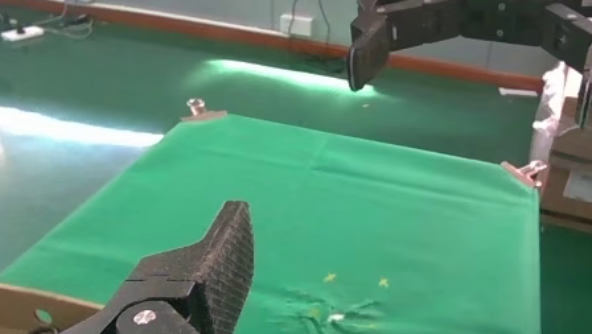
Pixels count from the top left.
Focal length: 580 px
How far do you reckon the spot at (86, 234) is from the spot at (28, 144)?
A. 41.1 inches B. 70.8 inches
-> B.
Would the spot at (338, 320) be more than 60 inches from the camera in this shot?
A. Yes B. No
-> B.
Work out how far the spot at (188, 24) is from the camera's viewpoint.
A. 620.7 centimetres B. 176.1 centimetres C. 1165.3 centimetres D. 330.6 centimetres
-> D.
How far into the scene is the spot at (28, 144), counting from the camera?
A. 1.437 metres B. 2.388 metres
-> B.
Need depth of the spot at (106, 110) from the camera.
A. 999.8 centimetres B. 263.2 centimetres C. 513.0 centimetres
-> B.
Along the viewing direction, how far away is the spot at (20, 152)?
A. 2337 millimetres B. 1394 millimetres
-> A.
